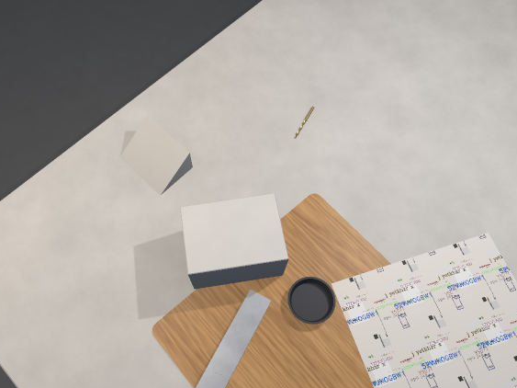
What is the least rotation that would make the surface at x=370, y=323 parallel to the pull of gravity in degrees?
About 90 deg

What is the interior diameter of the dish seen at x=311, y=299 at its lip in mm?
About 50 mm

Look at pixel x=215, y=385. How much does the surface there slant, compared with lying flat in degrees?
About 0 deg

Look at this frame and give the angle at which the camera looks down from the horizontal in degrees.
About 64 deg

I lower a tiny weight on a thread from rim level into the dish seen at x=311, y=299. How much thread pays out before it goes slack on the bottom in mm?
About 9 mm

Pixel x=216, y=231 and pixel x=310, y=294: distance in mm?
About 138 mm

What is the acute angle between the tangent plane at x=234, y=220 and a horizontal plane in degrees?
About 0 deg

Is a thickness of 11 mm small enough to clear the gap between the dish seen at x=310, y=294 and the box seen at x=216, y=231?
Yes

